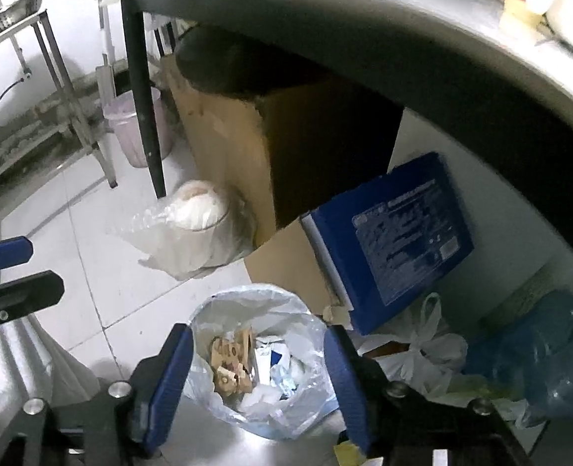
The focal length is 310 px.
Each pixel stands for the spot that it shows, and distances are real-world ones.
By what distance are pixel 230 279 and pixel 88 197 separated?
71.2cm

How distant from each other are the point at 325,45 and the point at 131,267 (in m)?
0.867

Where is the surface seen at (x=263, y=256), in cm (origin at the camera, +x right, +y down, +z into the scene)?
(-4.4, 4.6, 58.8)

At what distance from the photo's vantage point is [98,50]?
1.060m

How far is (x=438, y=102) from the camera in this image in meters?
0.109

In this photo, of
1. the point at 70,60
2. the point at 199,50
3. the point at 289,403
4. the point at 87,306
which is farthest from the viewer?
the point at 70,60

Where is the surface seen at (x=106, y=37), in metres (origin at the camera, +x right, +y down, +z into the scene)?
(-0.807, -0.943, 1.022)

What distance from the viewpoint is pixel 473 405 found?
0.206 feet

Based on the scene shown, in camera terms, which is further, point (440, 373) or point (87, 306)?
point (87, 306)

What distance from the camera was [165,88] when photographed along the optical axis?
3.361ft

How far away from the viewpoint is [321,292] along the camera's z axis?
0.402m

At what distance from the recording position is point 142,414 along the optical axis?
6.1cm

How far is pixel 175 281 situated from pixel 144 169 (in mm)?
551

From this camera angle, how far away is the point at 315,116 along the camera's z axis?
0.537 m

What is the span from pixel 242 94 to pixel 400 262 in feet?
1.172

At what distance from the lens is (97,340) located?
0.683m

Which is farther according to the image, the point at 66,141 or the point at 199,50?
the point at 66,141
